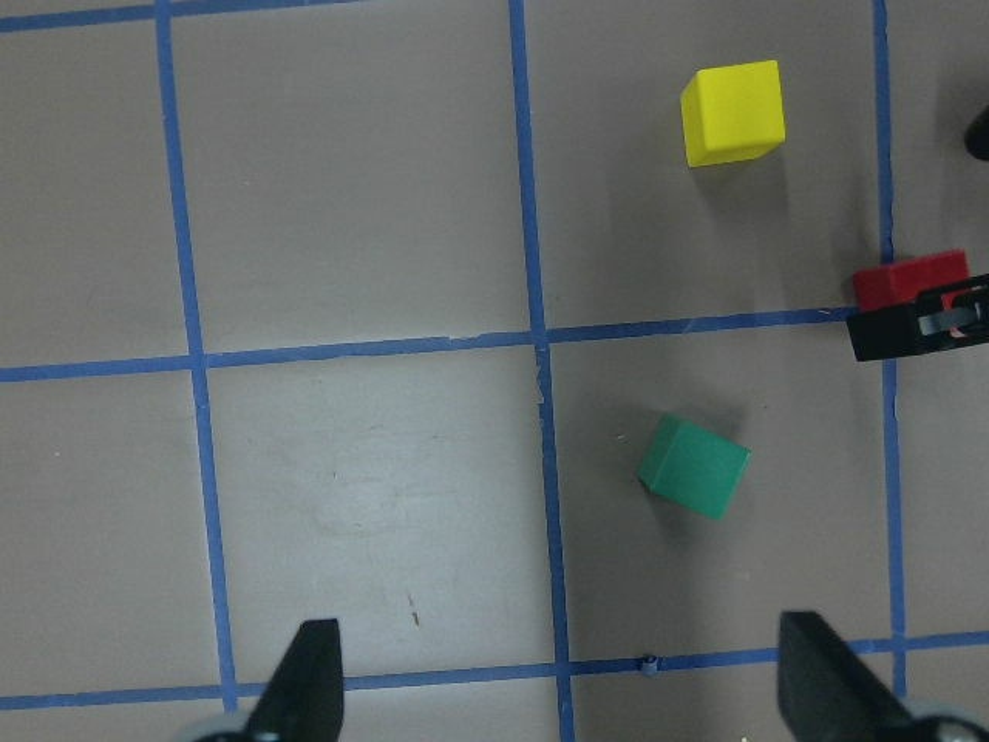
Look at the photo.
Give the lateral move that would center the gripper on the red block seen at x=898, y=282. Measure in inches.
9.3 inches right.
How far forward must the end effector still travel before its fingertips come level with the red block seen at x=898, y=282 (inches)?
Around 11.6 inches.
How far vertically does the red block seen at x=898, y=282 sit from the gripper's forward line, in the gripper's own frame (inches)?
3.3 inches up.
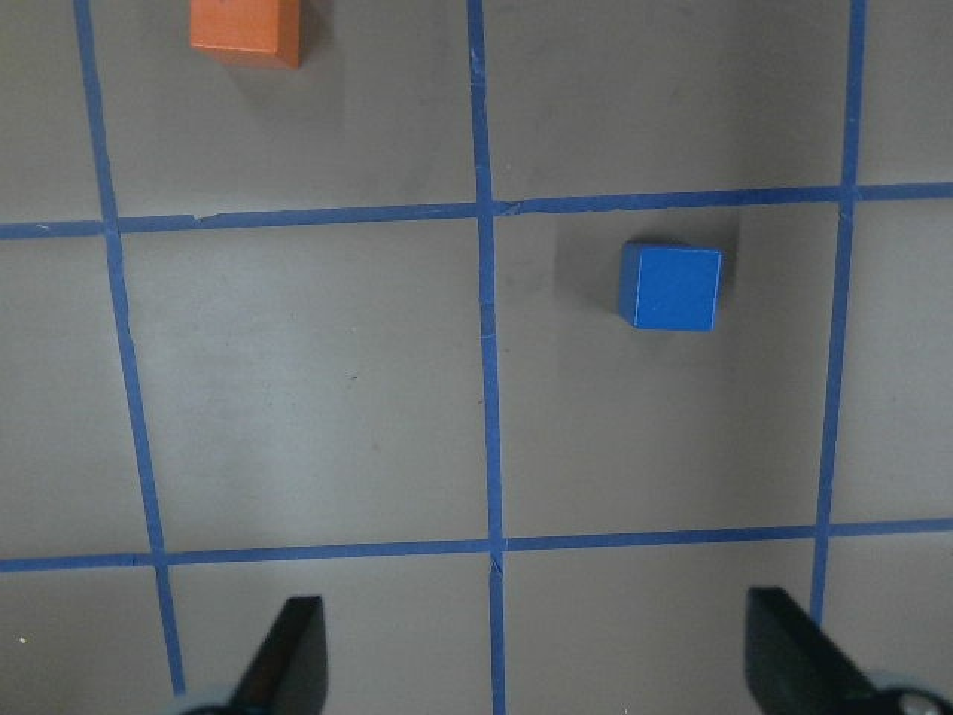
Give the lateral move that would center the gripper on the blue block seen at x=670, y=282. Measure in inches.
4.0 inches right.
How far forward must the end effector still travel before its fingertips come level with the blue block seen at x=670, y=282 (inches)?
Around 10.3 inches.
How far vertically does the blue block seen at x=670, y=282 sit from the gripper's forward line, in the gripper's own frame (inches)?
3.1 inches up.
